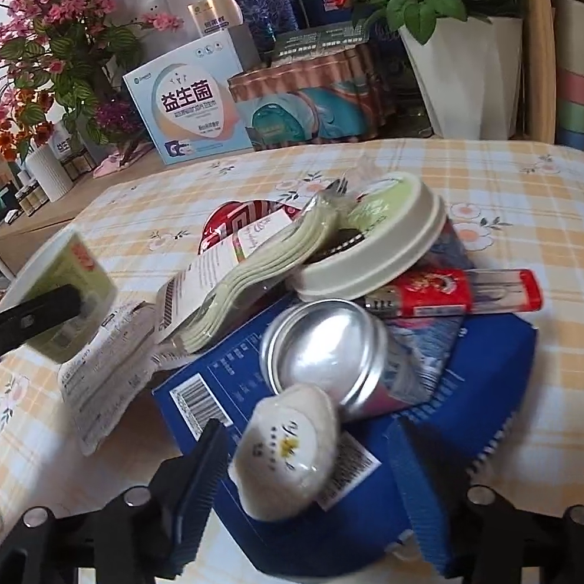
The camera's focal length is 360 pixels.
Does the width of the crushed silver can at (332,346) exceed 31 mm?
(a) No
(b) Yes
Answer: (b) Yes
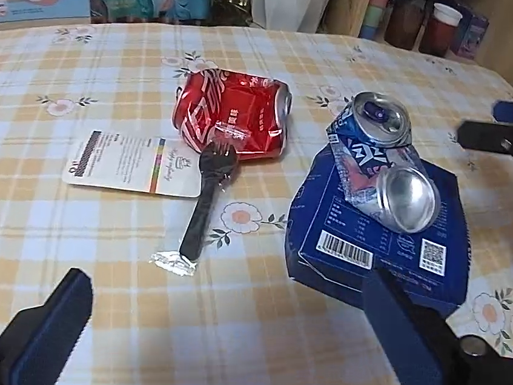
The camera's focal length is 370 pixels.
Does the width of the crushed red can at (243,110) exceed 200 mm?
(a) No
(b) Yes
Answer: (a) No
